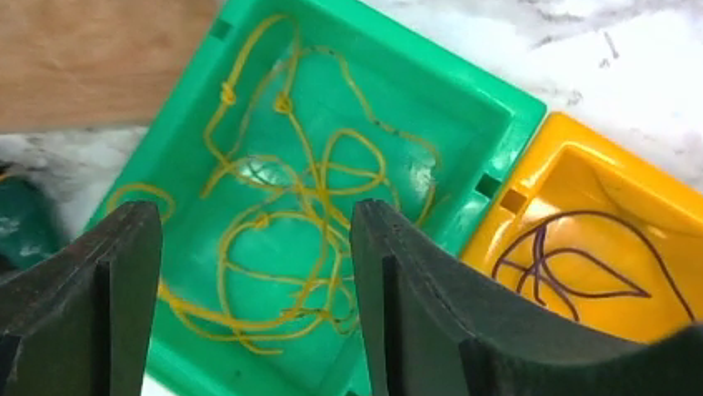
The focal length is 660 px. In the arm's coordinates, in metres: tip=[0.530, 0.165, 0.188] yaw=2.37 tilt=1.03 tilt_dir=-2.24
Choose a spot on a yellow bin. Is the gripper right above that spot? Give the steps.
Yellow bin: at (595, 233)
Going straight down, the gripper lands at: (324, 220)
Error right in the picture ≈ 0.121 m
Error up in the picture ≈ -0.007 m
Picture right, in the arm's axes = (cos(yaw), sin(yaw)) = (cos(2.37), sin(2.37)) = (-0.717, 0.697)
Picture up, in the arm's axes = (-sin(yaw), cos(yaw)) = (-0.697, -0.717)
Move = error right × picture right + error up × picture up = 0.121 × (-0.717, 0.697) + (-0.007) × (-0.697, -0.717) = (-0.082, 0.089) m
New position = tip + move = (0.530, 0.165) + (-0.082, 0.089) = (0.448, 0.254) m
Length of the move = √((-0.082)² + 0.089²) = 0.121 m
Lined up (within 0.02 m)? 0.121 ≥ 0.02, so no
